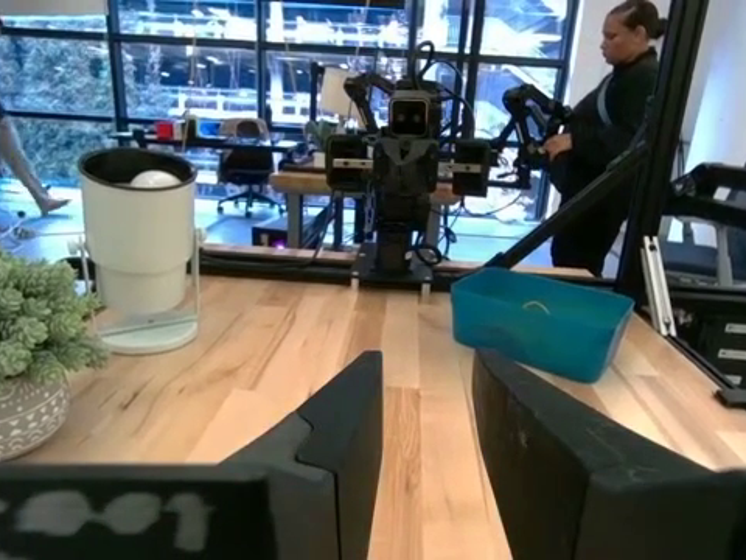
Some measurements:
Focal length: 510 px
1. Locate any bin and estimate the distance from the camera (cm).
[540, 321], 52.8cm
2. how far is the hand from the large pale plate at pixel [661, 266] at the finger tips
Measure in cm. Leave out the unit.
not in view
